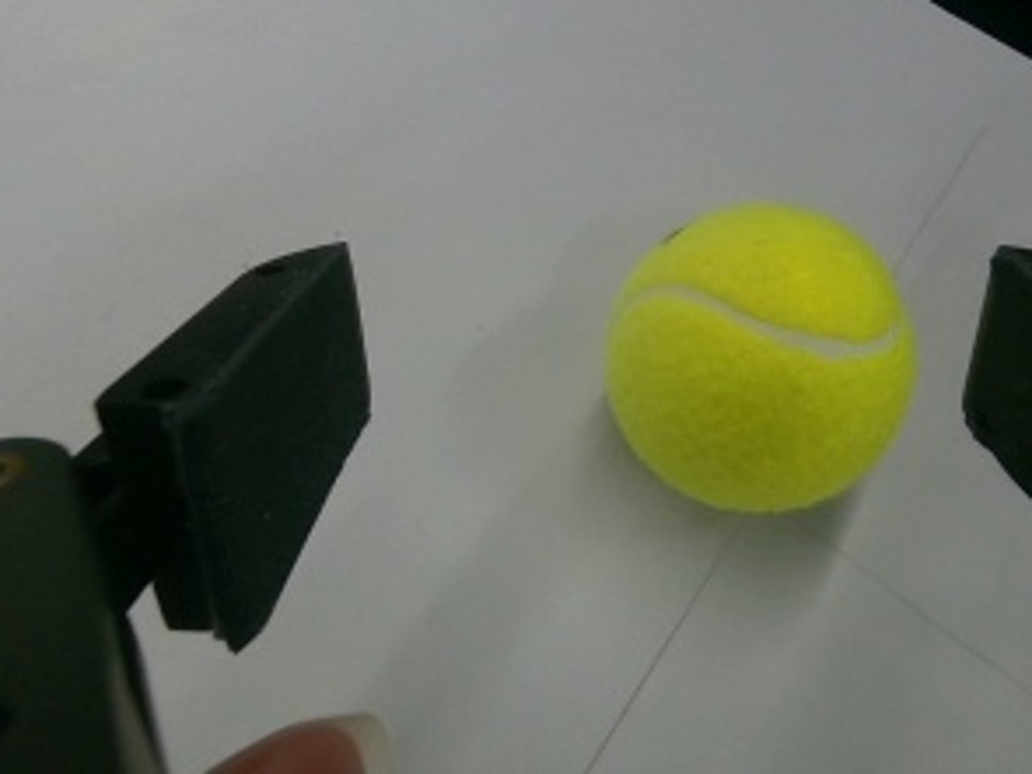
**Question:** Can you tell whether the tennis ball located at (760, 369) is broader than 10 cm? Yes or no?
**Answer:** no

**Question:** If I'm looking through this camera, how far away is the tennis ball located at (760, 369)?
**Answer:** The camera is 13.8 cm from the tennis ball located at (760, 369).

